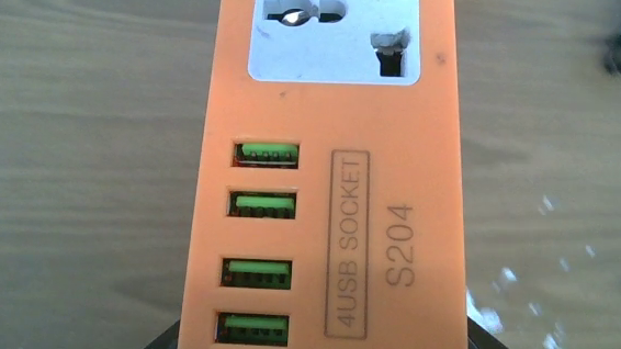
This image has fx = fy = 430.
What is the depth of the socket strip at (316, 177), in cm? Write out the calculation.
Physical size ≈ 4.7 cm
Edges: (199, 177), (460, 177)
Apparent size = 460 - 199 = 261 px
Depth = focal length · physical size / apparent size = 430 · 4.7 / 261 = 7.7 cm
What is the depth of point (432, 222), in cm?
7.5
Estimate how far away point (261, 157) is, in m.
0.081
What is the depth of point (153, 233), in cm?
18.5
